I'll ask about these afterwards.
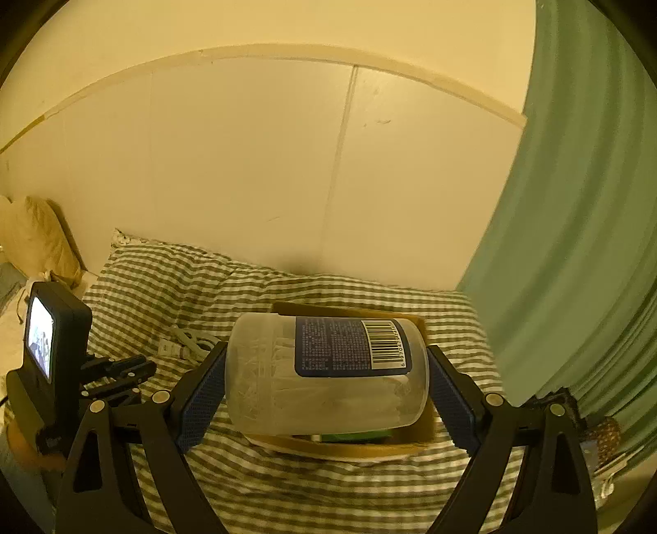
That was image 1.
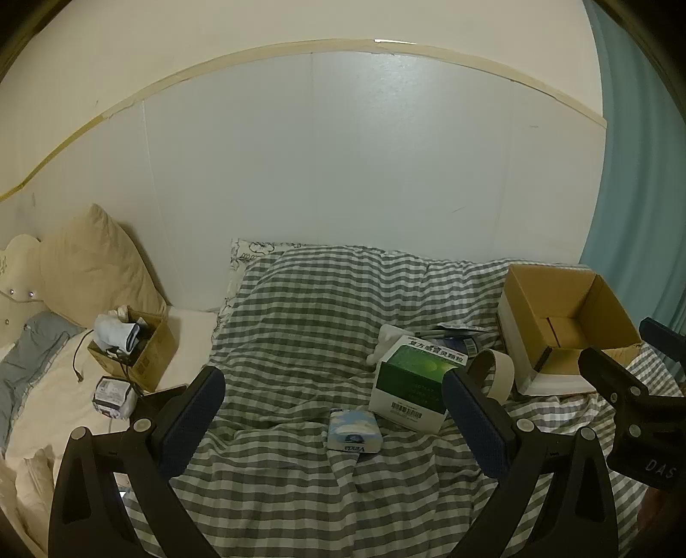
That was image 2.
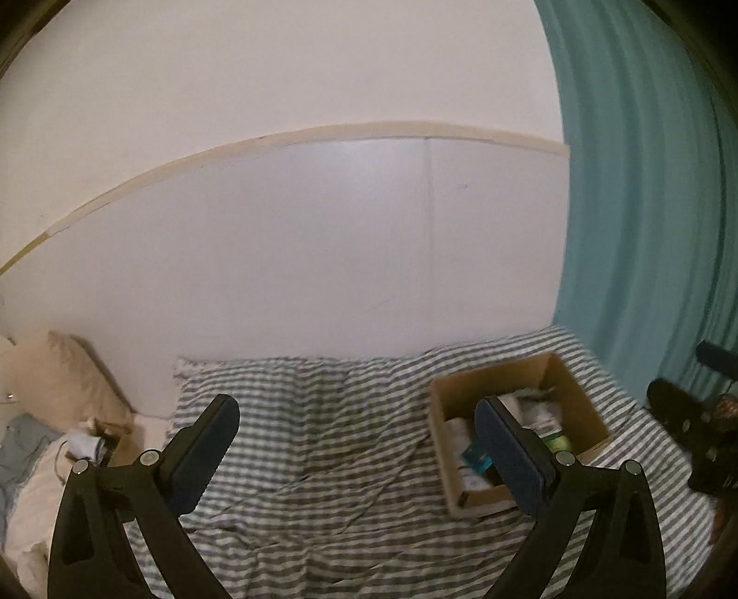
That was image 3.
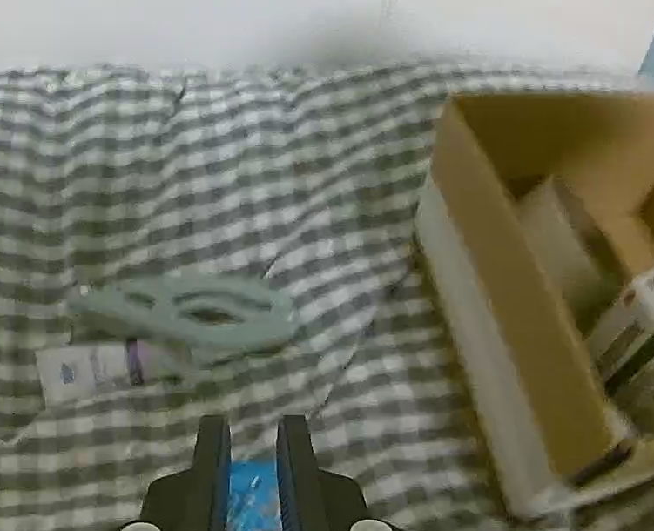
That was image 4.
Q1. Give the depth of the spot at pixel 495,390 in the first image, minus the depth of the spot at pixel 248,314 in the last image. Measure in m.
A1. 0.060 m.

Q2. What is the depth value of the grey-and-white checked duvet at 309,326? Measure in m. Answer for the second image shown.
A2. Around 0.397 m.

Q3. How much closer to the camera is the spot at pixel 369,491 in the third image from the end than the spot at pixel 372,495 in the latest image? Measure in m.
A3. 0.047 m.

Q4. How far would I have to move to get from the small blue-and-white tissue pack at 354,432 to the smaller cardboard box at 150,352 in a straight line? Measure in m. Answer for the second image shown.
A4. Around 0.467 m.

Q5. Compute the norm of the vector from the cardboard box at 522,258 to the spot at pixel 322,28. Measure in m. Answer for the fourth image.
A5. Around 0.280 m.

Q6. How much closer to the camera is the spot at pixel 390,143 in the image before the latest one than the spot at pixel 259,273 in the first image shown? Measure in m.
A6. 0.072 m.

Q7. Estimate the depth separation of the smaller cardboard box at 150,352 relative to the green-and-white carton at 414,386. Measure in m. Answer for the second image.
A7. Around 0.198 m.

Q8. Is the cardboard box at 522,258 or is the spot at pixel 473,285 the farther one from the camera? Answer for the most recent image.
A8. The spot at pixel 473,285.

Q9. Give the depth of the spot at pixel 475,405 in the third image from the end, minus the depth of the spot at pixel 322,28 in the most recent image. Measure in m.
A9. -0.324 m.

